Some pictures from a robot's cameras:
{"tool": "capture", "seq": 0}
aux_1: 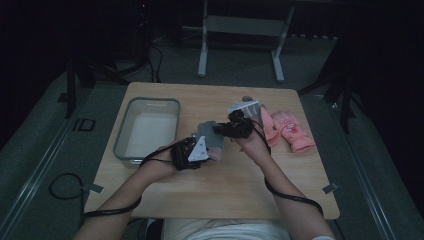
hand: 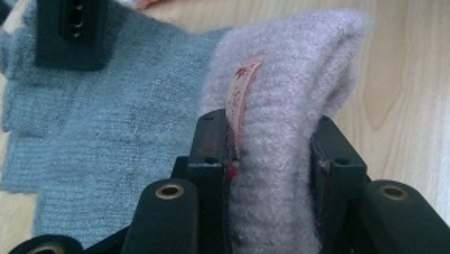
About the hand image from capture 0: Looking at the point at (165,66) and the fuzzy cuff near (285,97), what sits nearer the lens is the fuzzy cuff near (285,97).
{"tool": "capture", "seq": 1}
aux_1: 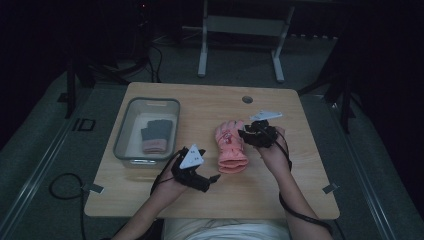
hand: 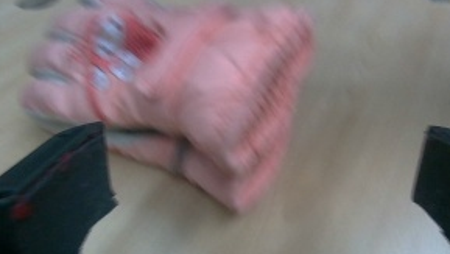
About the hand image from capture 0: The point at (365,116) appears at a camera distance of 8.5 inches.
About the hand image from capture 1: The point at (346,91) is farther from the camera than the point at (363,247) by 3.7 inches.
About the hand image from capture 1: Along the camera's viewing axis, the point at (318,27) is 14.3 inches out.
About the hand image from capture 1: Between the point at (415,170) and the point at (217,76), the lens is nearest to the point at (217,76).
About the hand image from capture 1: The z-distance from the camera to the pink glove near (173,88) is 7.1 inches.
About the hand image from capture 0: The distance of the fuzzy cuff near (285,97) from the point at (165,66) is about 2.5 inches.
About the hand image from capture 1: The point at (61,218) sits 2.8 inches from the camera.
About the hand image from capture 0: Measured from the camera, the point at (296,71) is 3.6 inches away.
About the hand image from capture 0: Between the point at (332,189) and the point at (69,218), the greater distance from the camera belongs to the point at (69,218).
